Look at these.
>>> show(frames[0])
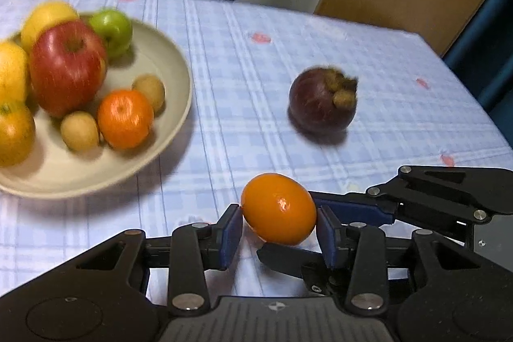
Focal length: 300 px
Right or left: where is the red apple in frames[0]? left
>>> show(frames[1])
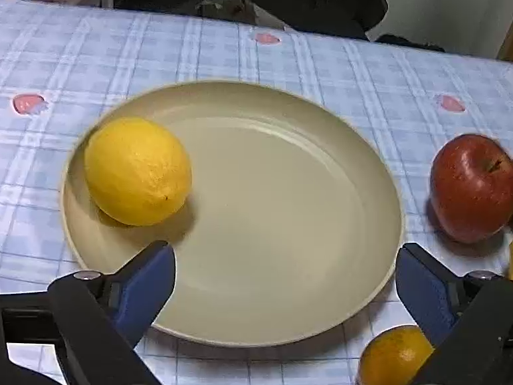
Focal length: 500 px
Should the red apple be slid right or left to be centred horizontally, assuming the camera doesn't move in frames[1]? left
